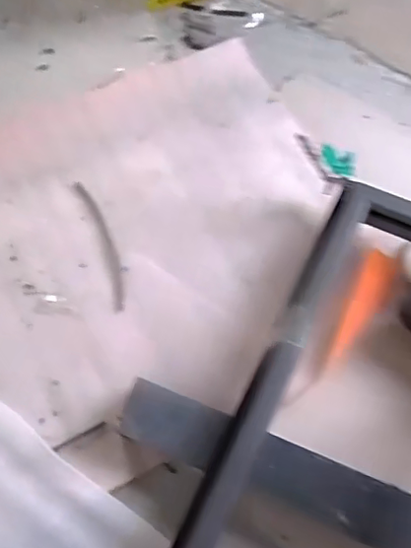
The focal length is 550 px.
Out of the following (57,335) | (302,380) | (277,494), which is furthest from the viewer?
(57,335)

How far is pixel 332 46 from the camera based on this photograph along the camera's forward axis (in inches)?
52.28

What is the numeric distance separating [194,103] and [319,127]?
0.937 ft

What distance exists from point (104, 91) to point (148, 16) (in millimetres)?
298

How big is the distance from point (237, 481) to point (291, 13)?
1125 millimetres

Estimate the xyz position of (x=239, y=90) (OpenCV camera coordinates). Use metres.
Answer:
(0.080, -0.415, 1.272)

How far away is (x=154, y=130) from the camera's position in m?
1.244

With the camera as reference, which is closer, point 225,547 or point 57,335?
point 225,547

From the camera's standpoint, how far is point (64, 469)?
981 mm

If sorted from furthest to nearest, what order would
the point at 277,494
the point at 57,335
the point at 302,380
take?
1. the point at 57,335
2. the point at 302,380
3. the point at 277,494

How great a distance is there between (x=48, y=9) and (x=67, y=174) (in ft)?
1.657

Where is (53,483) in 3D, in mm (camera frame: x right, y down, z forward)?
(-264, 370, 978)

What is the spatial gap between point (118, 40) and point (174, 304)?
71.4 centimetres

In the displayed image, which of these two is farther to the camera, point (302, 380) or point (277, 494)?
point (302, 380)

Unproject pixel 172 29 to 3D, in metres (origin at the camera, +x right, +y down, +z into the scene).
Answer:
(-0.075, -0.595, 1.380)

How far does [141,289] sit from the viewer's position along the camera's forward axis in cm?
110.6

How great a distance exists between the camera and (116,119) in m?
1.249

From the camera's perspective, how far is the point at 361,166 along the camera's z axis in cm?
118.4

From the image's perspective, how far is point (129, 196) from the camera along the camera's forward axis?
1186mm

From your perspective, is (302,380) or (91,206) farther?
(91,206)

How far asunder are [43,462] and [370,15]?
1.230 metres

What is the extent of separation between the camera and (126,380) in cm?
103.1

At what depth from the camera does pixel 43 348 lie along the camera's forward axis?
1.082 meters
